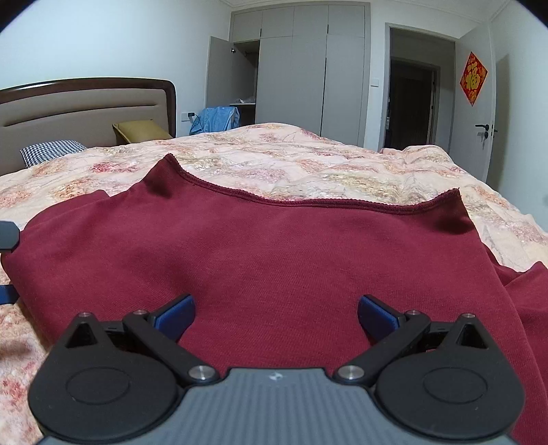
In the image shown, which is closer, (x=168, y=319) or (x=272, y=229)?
(x=168, y=319)

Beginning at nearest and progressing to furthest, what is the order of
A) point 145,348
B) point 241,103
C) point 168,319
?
point 145,348 < point 168,319 < point 241,103

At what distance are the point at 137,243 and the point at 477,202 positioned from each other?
1.765ft

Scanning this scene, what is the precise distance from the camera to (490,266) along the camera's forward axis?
0.492 feet

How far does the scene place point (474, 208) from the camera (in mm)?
345

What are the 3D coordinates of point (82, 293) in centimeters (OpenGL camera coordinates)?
(-12.9, -3.8, -12.9)

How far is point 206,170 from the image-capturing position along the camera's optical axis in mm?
504

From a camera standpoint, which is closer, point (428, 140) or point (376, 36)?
point (376, 36)

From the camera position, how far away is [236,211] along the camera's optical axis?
0.889 ft

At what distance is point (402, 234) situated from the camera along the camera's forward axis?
0.725 feet

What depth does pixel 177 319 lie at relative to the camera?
10.7cm

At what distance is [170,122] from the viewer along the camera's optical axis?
6.394 ft

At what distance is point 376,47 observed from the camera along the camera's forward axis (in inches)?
78.72

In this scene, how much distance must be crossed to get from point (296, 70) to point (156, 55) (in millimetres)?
1517

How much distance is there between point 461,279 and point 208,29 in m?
3.292

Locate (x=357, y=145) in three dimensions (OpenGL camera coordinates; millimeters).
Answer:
(876, 974, -2526)

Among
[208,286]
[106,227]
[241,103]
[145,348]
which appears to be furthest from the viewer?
[241,103]

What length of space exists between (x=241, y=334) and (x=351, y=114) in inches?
109.59

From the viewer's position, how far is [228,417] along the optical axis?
4.2 cm

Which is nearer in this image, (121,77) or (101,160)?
(101,160)

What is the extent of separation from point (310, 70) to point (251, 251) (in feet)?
9.421

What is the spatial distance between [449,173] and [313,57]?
8.035 ft

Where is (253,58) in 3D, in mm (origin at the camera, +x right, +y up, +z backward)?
(-318, 2506, -2956)
